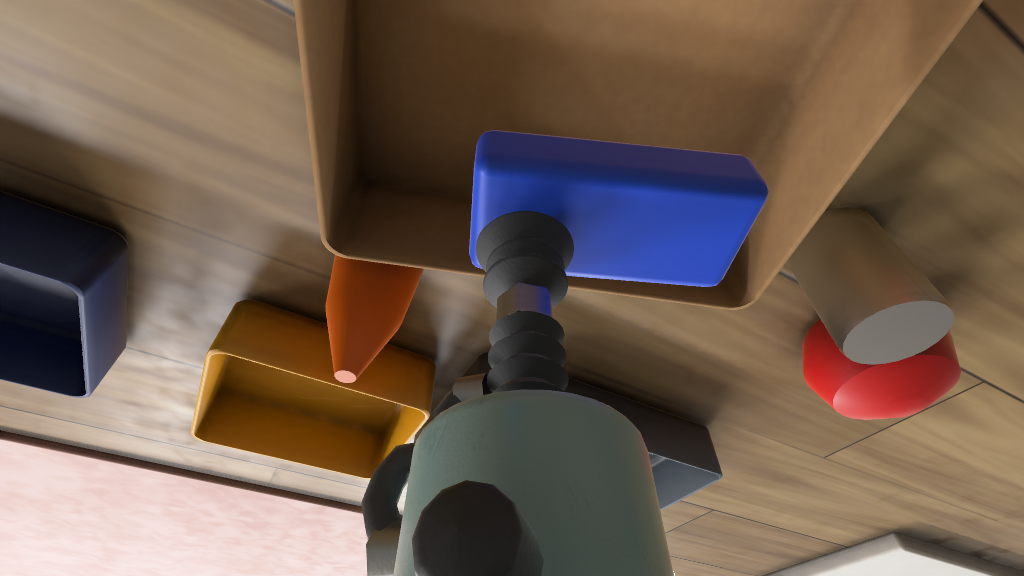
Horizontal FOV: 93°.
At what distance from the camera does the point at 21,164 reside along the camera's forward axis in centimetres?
24.9

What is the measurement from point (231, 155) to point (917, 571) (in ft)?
2.843

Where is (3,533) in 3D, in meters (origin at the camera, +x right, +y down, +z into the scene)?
(-0.606, 0.293, 0.583)

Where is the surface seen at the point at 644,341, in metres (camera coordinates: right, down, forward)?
(0.093, 0.038, 0.344)

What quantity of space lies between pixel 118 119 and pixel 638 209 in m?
0.254

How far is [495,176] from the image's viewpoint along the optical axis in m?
0.110

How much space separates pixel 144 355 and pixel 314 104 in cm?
29.9

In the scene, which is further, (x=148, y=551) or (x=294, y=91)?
(x=148, y=551)

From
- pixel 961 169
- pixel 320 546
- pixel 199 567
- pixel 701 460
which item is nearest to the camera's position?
pixel 961 169

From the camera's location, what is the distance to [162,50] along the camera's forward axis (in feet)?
0.691

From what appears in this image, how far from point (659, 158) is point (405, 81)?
14.3cm

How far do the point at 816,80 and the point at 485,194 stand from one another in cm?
17.6

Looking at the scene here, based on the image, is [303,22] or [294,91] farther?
[294,91]

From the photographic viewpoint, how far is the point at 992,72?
21.5cm

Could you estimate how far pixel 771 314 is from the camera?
324 mm

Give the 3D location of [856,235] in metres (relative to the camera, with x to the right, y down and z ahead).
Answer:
(0.175, -0.027, 0.249)

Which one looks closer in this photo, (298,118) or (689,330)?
(298,118)

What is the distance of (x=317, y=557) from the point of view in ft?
2.089

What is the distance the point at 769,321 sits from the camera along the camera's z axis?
0.329 meters

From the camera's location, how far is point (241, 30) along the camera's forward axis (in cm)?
20.5

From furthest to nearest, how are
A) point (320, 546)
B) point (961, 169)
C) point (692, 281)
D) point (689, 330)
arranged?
point (320, 546), point (689, 330), point (961, 169), point (692, 281)

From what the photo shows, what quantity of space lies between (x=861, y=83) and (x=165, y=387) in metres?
0.477

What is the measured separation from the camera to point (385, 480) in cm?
8.6
